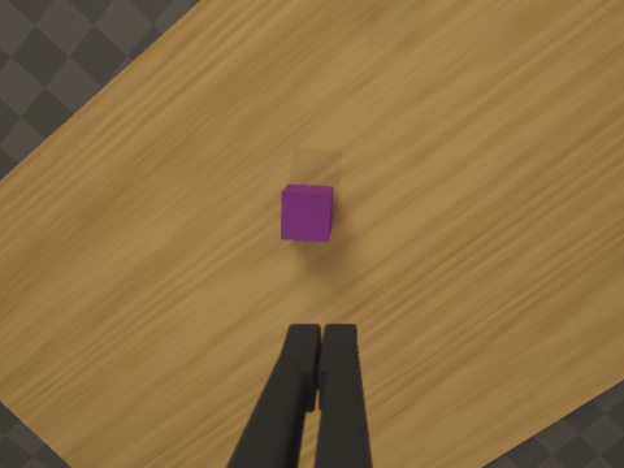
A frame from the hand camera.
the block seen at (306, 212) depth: 8.7in
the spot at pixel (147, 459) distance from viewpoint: 11.3in
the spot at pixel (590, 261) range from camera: 9.3in
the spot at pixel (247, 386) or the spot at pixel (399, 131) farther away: the spot at pixel (247, 386)
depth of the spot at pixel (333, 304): 10.0in
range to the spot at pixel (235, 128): 9.3in
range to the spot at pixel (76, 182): 9.8in
